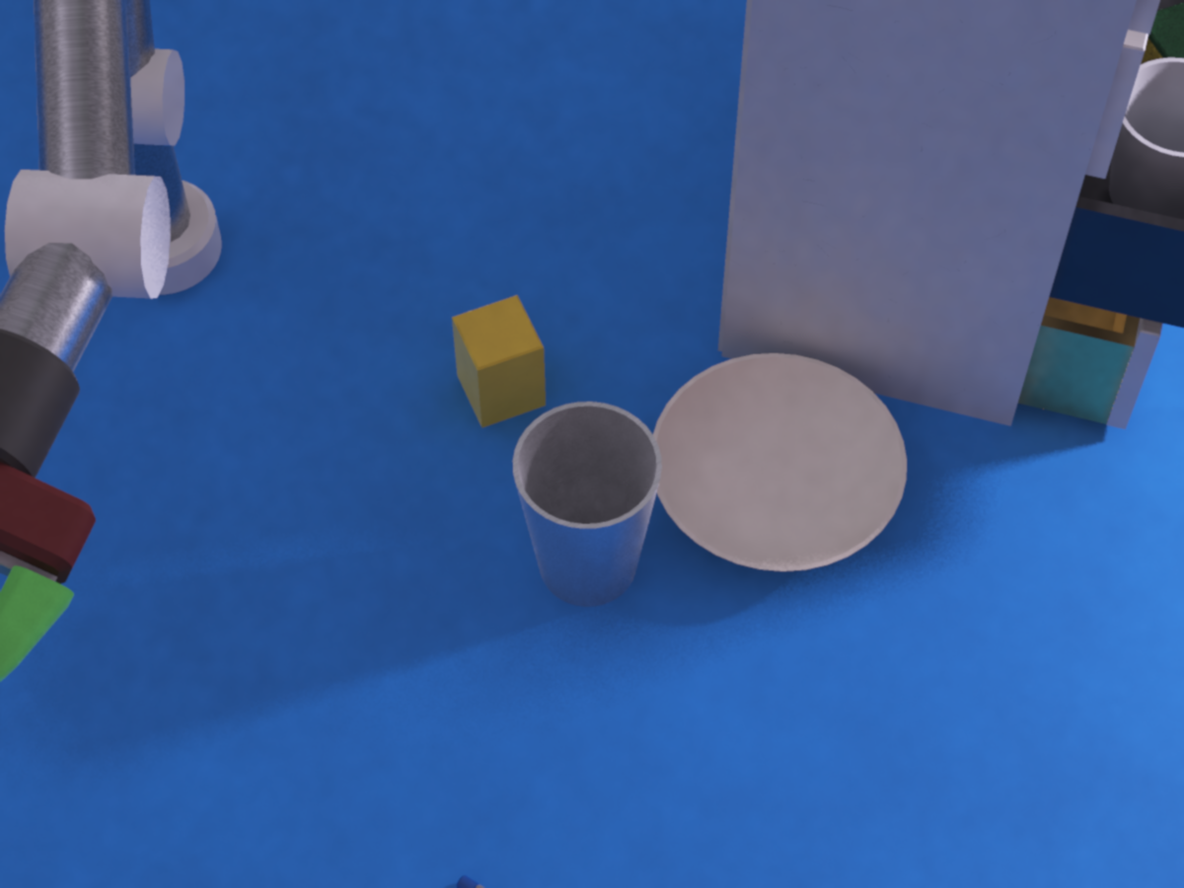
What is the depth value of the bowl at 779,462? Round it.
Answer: It's roughly 1.4m from the lens.
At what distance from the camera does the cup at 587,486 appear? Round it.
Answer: Roughly 1.3m from the viewpoint.
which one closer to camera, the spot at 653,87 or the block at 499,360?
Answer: The block at 499,360.
